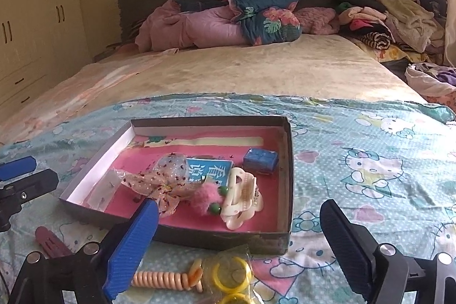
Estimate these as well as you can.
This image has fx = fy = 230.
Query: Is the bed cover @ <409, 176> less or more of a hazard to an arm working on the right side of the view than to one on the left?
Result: more
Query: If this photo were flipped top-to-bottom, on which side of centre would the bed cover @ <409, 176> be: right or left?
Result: right
